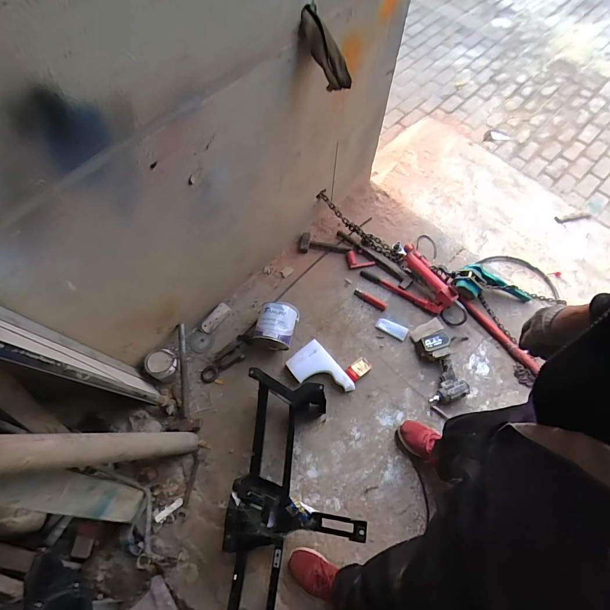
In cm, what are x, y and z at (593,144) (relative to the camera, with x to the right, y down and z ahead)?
(175.6, -97.8, 216.5)

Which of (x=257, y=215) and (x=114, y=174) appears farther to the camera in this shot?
(x=257, y=215)

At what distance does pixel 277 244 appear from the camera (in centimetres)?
161.7

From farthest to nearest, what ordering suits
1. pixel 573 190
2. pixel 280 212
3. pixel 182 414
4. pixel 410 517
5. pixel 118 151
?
pixel 573 190 > pixel 280 212 > pixel 182 414 > pixel 410 517 > pixel 118 151

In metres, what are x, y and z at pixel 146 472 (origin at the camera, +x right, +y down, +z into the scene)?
(-0.571, 0.601, 1.278)

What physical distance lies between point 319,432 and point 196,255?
2.594ft

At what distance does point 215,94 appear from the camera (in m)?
0.833

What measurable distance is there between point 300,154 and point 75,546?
1.595 meters

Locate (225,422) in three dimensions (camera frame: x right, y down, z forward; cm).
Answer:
(-30.5, 45.1, 136.9)

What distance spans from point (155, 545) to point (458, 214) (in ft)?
6.169

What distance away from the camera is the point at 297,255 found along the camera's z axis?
1648mm

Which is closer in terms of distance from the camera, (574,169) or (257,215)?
(257,215)

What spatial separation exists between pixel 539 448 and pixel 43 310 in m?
1.019

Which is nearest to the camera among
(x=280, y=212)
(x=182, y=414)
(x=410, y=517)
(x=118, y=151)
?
(x=118, y=151)

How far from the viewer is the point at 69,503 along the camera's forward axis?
35.87 inches

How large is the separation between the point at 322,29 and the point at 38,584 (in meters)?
1.524

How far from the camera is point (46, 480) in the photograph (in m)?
0.831

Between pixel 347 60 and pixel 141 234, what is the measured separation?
32.75 inches

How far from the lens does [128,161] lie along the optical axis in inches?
31.30

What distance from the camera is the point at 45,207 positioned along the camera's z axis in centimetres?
73.0

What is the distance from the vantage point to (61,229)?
782 millimetres

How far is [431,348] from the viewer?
140.9cm
